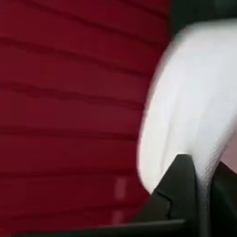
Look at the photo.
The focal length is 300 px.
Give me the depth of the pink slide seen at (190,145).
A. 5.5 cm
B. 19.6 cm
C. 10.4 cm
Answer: C. 10.4 cm
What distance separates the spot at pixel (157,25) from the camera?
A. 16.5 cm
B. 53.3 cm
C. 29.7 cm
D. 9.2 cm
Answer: C. 29.7 cm
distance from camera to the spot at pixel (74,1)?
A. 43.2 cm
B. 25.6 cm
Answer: B. 25.6 cm
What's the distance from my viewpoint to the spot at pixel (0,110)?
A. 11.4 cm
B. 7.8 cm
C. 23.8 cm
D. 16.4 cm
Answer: C. 23.8 cm
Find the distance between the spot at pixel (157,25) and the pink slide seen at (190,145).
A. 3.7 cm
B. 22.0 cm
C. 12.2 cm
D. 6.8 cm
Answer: B. 22.0 cm
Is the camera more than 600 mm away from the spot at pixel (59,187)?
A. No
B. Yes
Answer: A. No
